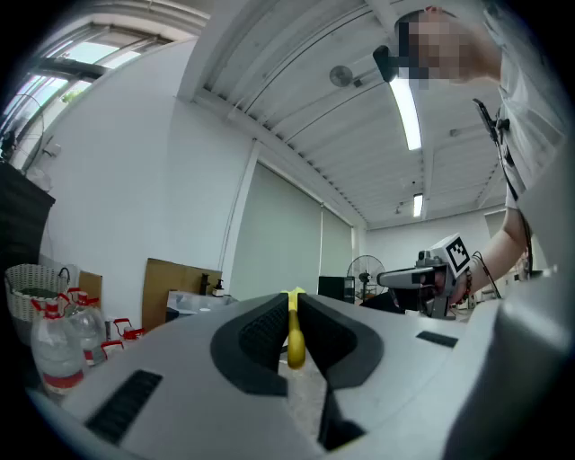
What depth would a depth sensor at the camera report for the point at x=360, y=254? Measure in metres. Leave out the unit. 4.02
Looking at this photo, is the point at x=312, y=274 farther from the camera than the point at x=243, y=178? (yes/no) yes
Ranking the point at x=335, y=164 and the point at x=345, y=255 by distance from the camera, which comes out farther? point at x=345, y=255
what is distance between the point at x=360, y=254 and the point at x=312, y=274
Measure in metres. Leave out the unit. 2.43
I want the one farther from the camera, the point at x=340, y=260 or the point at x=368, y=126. point at x=340, y=260
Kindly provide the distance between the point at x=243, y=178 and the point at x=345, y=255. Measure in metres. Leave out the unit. 3.36
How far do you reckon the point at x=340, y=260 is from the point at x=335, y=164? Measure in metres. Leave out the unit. 2.37
